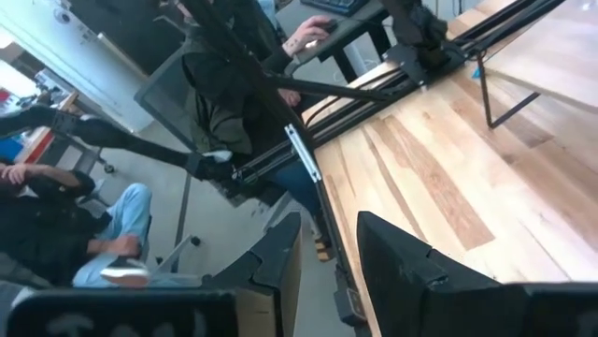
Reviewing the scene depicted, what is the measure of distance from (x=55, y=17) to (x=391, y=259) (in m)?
4.861

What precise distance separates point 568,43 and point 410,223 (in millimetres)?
344

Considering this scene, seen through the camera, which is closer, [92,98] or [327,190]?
[327,190]

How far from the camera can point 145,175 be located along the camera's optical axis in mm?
3575

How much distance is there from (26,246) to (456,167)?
5.567 feet

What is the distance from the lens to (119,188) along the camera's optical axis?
377.4 centimetres

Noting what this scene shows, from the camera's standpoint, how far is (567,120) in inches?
19.69

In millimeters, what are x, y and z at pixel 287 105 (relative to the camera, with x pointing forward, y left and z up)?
(717, 30, 151)

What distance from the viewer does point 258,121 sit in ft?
4.229

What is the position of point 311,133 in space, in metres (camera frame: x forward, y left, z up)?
(0.814, -0.031, 0.096)

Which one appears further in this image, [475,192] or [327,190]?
[327,190]

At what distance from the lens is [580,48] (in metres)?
0.400

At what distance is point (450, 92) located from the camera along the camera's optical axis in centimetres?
67.1

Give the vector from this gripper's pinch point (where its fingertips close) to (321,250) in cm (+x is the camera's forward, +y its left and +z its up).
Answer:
(149.3, -10.5, -40.7)

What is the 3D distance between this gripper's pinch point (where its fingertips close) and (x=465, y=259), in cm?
44.2

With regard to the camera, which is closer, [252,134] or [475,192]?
[475,192]

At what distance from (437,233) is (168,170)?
10.788 ft

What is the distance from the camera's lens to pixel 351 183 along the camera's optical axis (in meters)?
0.670

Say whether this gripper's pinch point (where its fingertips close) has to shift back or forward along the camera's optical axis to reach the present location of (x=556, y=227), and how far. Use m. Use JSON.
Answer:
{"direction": "forward", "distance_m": 0.313}

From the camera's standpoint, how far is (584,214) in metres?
0.414

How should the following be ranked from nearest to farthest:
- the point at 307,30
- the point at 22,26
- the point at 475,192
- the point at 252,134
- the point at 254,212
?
the point at 475,192 < the point at 307,30 < the point at 252,134 < the point at 254,212 < the point at 22,26

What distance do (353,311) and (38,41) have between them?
4654mm

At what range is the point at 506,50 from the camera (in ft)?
1.519

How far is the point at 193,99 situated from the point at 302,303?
111.2 cm

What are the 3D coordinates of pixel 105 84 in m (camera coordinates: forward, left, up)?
(3.875, 2.511, 1.090)

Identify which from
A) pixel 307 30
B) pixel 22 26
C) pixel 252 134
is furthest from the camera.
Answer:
pixel 22 26

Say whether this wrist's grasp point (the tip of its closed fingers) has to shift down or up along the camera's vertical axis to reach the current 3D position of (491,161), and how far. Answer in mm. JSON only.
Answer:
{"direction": "up", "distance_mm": 33}
